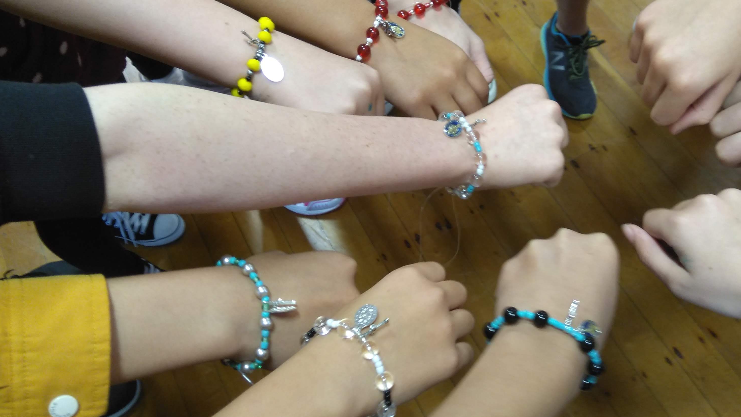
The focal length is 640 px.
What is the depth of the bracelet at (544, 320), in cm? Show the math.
Opposite edges: (485, 324), (596, 383)
True size across the line of sight ≈ 7.1 cm
Size in the image = √((596 − 485)² + (383 − 324)²) = 126 px
Depth = focal length × true size ÷ size in the image = 640 × 7.1 ÷ 126 = 36.1 cm
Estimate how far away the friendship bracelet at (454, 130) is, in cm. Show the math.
Opposite edges: (455, 111), (465, 199)
True size across the line of sight ≈ 6.6 cm
Size in the image = √((465 − 455)² + (199 − 111)²) = 89 px
Depth = focal length × true size ÷ size in the image = 640 × 6.6 ÷ 89 = 47.5 cm
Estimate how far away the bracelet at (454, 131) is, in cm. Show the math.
Opposite edges: (456, 111), (466, 199)
True size across the line of sight ≈ 6.6 cm
Size in the image = √((466 − 456)² + (199 − 111)²) = 89 px
Depth = focal length × true size ÷ size in the image = 640 × 6.6 ÷ 89 = 47.5 cm
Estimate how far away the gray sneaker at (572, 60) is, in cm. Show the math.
Opposite edges: (588, 30), (576, 119)
True size across the line of sight ≈ 19.9 cm
Size in the image = √((588 − 576)² + (119 − 30)²) = 90 px
Depth = focal length × true size ÷ size in the image = 640 × 19.9 ÷ 90 = 141.5 cm
